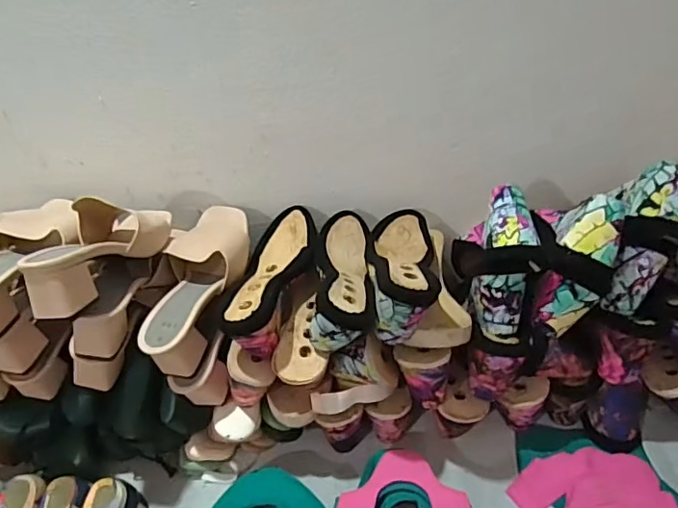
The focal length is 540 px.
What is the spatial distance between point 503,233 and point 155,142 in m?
0.430

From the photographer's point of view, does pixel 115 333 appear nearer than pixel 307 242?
Yes

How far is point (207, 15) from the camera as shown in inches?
23.13

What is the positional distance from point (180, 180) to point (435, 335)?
386 millimetres

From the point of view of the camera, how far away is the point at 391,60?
64.3 cm

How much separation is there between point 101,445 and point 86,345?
19.3 cm

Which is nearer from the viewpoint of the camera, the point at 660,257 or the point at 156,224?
the point at 660,257

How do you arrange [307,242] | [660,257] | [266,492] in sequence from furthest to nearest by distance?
1. [307,242]
2. [266,492]
3. [660,257]

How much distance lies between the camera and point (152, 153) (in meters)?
0.675

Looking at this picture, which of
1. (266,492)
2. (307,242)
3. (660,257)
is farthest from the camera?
(307,242)

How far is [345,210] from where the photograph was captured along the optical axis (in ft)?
2.395

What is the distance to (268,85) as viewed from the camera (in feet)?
2.105

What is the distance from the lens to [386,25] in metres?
0.623

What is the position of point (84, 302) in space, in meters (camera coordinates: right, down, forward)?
(-0.246, 0.047, 0.509)

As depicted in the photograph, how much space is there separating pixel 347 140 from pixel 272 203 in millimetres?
132

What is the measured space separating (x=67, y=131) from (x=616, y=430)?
0.761 m

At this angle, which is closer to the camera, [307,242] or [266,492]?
[266,492]

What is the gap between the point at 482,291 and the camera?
606mm

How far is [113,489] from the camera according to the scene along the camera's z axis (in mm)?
600

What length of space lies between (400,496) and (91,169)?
0.558 m

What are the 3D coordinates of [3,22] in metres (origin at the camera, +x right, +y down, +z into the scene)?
(-0.366, -0.253, 0.573)

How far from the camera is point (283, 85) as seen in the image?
0.646 meters

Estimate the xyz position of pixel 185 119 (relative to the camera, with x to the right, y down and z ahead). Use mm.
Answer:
(-188, -164, 650)
